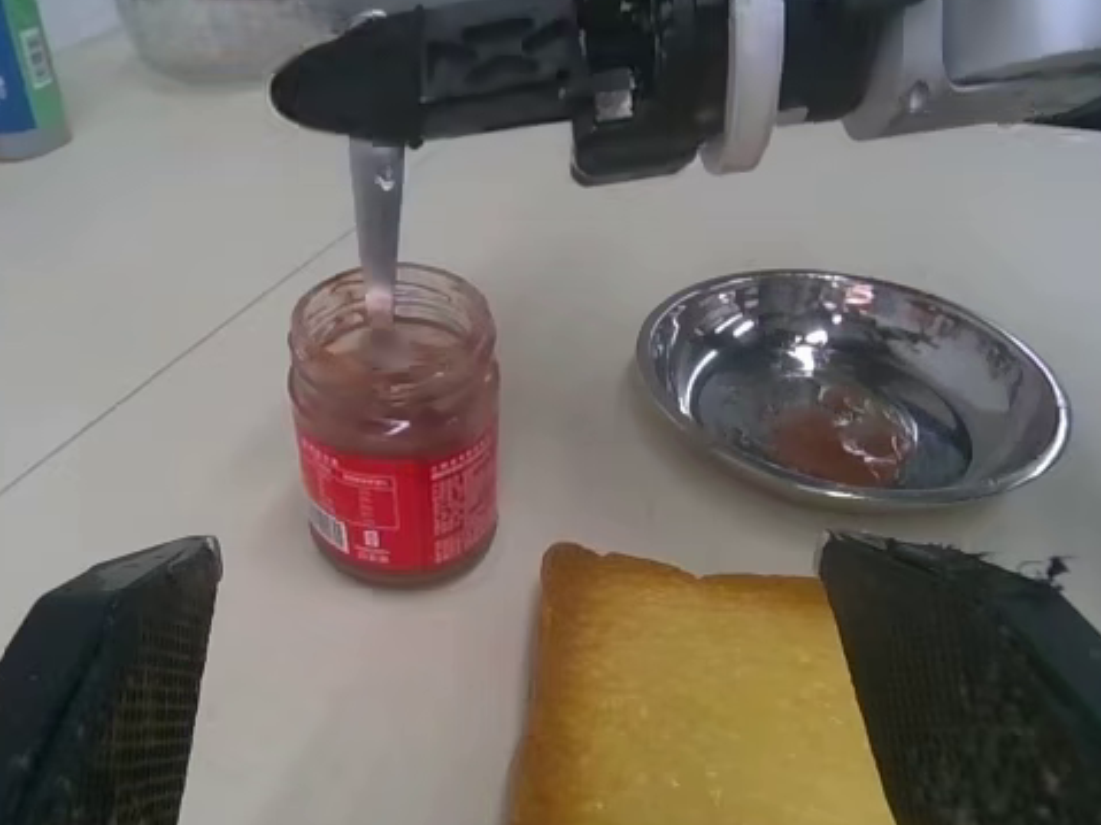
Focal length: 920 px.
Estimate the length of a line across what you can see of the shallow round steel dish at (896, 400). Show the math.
Actual size ~ 13.5 cm
Edge pixels: (638, 346), (1068, 437)
Apparent size = sqrt((1068 - 638)**2 + (437 - 346)**2) = 440 px
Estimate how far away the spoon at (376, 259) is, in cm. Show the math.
Actual size ~ 4.6 cm
Edge pixels: (376, 145), (376, 327)
Apparent size = 327 - 145 = 182 px
Depth = focal length * actual size / apparent size = 920 * 4.6 / 182 = 23.3 cm
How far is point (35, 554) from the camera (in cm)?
28.3
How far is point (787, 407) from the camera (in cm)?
32.2
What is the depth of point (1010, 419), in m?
0.297
